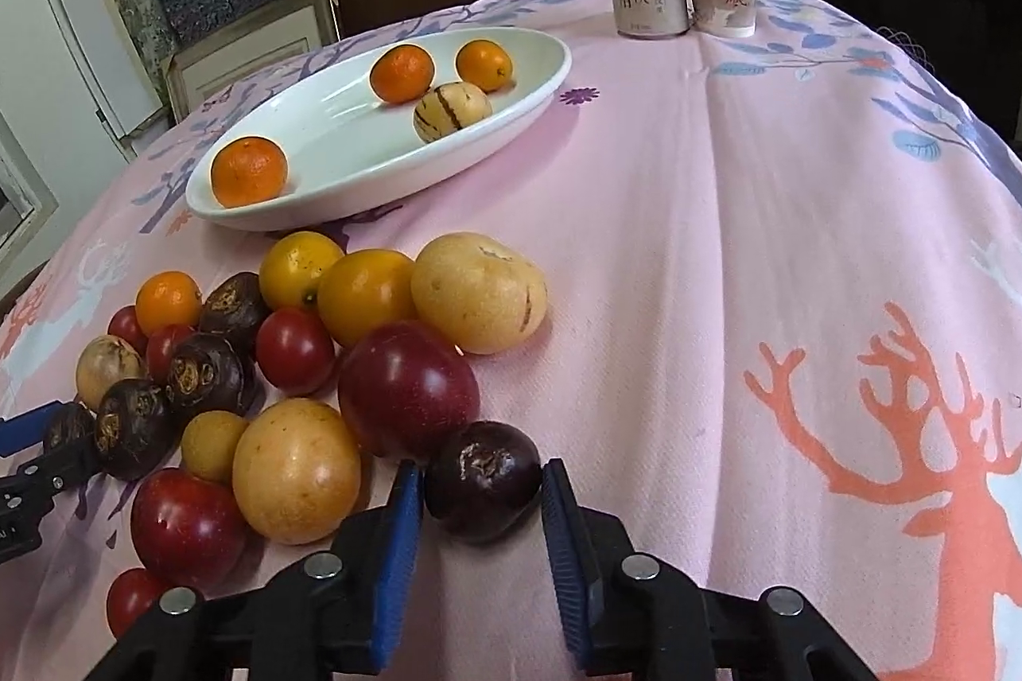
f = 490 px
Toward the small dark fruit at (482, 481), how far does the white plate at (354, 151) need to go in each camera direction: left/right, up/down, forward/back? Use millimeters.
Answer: 82mm to the right; 158mm down; 174mm back.
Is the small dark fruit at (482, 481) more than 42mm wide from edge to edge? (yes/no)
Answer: No.
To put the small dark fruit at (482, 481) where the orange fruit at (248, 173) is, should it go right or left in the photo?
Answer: Left.
